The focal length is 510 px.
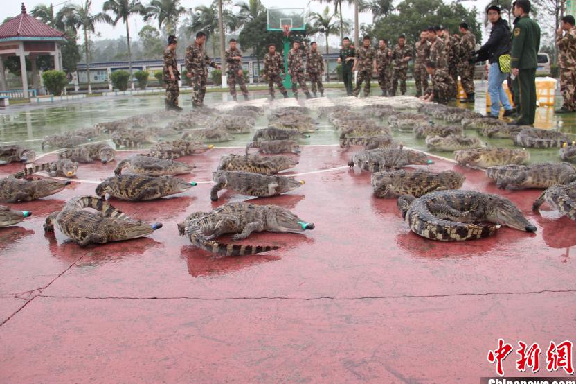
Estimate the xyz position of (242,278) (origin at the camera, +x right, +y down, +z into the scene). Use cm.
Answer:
(-28, 54, 323)

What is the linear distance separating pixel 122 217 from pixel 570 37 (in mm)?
11564

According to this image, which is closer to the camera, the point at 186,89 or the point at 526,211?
the point at 526,211

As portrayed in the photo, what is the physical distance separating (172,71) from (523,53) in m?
9.45

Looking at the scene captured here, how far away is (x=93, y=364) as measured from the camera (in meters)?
2.34

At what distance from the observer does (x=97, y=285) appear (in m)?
3.19

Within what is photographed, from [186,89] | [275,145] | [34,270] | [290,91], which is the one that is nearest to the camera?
[34,270]

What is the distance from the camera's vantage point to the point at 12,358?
7.97 feet

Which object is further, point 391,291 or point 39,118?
point 39,118

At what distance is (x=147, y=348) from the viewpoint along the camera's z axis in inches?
96.9

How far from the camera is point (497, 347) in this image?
2390 mm

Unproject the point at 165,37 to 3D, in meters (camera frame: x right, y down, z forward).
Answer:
(-18.85, -23.63, 78.18)

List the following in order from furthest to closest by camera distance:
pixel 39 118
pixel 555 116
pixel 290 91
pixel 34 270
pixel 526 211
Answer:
1. pixel 290 91
2. pixel 39 118
3. pixel 555 116
4. pixel 526 211
5. pixel 34 270

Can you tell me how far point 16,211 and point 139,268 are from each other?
1.79 meters

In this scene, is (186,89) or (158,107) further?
(186,89)

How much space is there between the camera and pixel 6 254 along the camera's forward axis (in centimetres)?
384

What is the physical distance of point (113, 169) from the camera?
7.10 metres

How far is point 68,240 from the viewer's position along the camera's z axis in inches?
161

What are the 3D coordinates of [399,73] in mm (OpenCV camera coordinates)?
(4081, -4312, 18739)

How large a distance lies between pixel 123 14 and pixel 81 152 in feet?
146

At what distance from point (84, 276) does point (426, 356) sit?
7.27 ft

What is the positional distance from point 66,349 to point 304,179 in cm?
394

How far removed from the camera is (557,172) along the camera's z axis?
514cm
